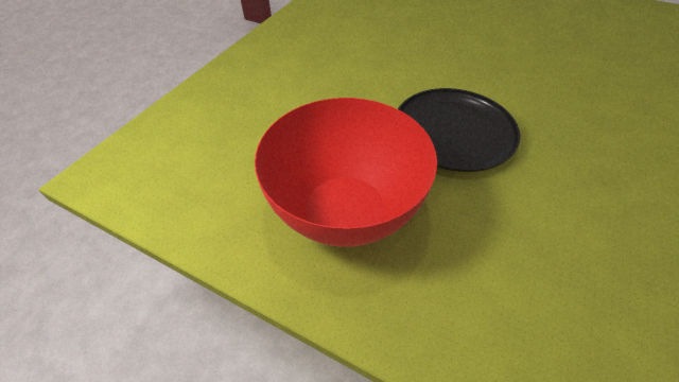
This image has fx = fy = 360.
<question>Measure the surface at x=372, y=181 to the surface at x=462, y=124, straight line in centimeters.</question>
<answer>21</answer>
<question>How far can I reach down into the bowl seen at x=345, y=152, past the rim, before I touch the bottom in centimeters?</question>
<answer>11</answer>
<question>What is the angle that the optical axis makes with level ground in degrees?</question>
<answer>51</answer>
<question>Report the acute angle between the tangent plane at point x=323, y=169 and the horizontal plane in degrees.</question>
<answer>49</answer>
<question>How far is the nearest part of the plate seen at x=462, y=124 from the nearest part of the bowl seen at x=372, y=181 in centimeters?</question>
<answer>6</answer>
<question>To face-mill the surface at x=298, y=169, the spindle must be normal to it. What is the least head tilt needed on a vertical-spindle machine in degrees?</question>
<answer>55</answer>
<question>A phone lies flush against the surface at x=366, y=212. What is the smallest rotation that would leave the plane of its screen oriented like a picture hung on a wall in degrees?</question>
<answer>90</answer>
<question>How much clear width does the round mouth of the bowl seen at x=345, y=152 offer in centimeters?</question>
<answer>22</answer>
